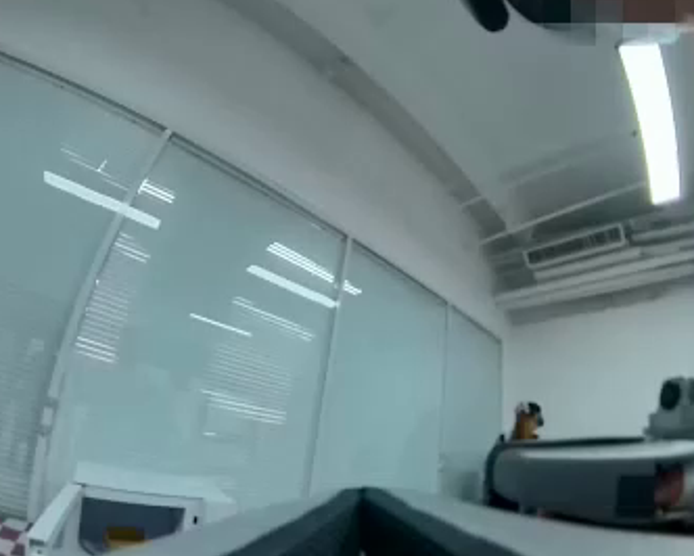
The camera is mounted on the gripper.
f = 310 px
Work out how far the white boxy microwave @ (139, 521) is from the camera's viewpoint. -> around 79 centimetres
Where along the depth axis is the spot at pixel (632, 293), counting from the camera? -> around 283 centimetres
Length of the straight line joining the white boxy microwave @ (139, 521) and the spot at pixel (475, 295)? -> around 324 centimetres
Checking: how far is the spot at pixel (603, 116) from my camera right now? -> around 198 centimetres
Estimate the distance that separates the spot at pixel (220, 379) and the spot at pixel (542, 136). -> around 291 centimetres
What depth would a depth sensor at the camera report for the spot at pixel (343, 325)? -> around 186 centimetres
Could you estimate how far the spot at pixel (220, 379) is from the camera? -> around 128 centimetres
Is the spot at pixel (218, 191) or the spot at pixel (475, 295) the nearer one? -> the spot at pixel (218, 191)
